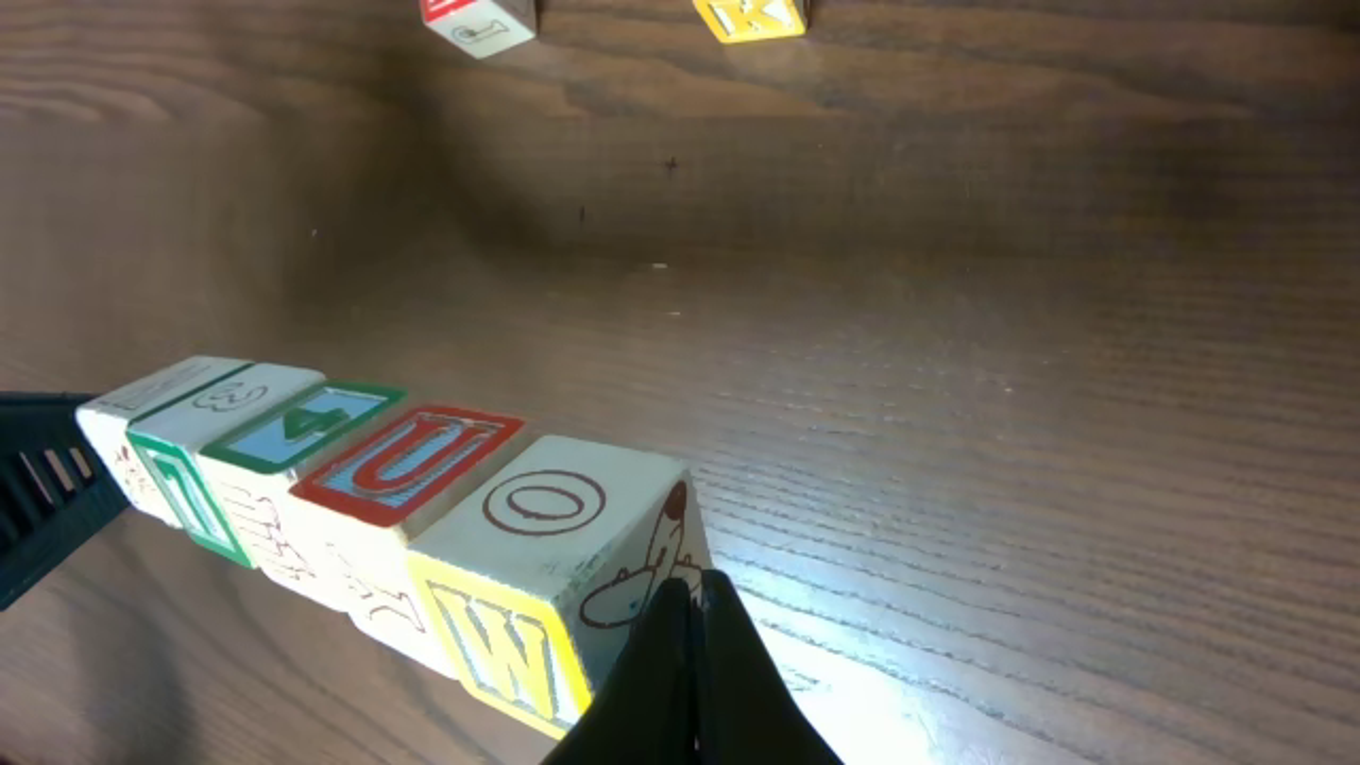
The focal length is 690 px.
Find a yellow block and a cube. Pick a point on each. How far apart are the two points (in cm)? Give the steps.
Yellow block: at (502, 630), depth ≈ 8.9 cm
Cube: at (545, 562), depth ≈ 8.7 cm
Offset in the image plane ≈ 1.1 cm
Depth offset = 8.9 − 8.7 = 0.2 cm
Straight-line distance = √(offset in the image plane² + depth offset²) = √(1.1² + 0.2²) = 1.1 cm
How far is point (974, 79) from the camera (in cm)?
20.0
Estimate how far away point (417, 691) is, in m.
0.282
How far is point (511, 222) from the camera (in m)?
0.265
